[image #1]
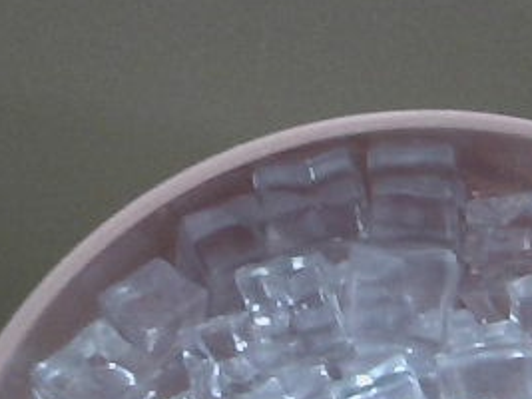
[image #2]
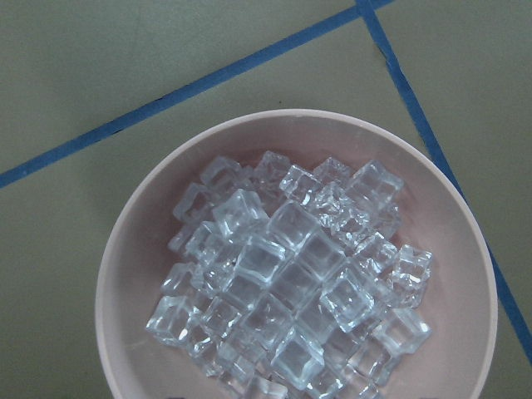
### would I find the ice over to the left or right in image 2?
Right.

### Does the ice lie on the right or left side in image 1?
Left.

